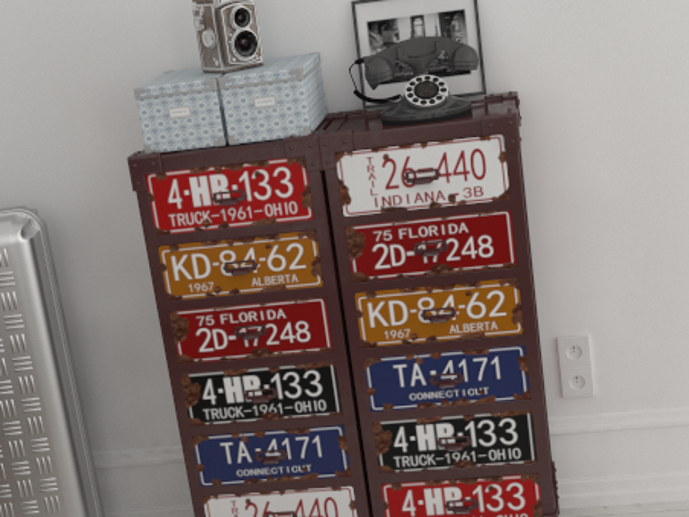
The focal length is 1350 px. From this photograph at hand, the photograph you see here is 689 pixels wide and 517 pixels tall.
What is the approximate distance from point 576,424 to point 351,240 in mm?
719

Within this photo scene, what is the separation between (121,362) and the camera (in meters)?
3.06

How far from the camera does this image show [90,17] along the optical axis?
2.85 metres

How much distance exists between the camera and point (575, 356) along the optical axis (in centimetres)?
292

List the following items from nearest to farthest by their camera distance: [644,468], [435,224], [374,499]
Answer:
[435,224] < [374,499] < [644,468]

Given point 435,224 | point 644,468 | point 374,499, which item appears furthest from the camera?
point 644,468

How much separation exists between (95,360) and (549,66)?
1.20 metres

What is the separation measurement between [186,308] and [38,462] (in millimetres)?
501

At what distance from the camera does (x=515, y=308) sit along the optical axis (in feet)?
8.58

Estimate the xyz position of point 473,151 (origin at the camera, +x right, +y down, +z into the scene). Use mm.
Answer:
(241, -199, 2543)

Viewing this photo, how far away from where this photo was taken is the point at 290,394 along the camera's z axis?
8.92ft

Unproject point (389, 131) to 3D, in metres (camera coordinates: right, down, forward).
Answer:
(0.08, -0.24, 2.55)

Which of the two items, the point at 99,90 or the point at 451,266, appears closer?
the point at 451,266

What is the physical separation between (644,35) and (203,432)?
120 centimetres

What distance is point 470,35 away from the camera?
2.75m

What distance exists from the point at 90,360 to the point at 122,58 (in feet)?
2.27

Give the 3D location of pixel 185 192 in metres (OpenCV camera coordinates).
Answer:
(-0.31, -0.13, 2.63)

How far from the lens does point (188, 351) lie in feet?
8.93

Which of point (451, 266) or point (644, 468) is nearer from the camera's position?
point (451, 266)

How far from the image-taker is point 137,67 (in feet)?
9.42

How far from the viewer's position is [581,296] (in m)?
2.89

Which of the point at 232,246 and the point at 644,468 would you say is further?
the point at 644,468

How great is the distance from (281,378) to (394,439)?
259 mm
